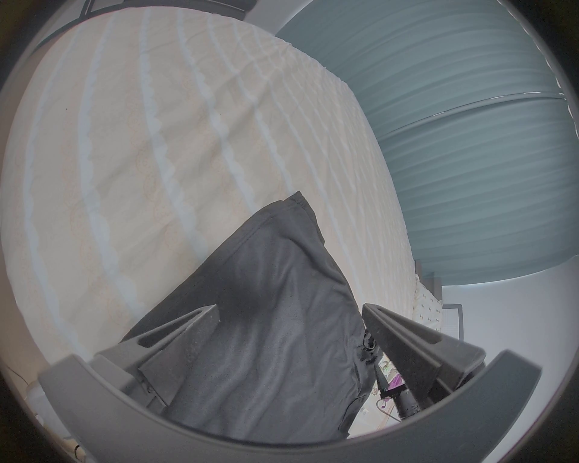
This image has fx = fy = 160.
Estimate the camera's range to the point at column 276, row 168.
22 centimetres from the camera.

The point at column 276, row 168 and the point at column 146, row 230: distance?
Around 18 centimetres.

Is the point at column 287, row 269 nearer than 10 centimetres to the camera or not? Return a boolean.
false

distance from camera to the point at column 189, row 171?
Depth: 14 centimetres.

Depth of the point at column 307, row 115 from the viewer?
Depth: 31 centimetres.

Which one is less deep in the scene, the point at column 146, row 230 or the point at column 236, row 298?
The point at column 146, row 230 is nearer.

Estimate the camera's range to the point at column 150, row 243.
11 centimetres or so.

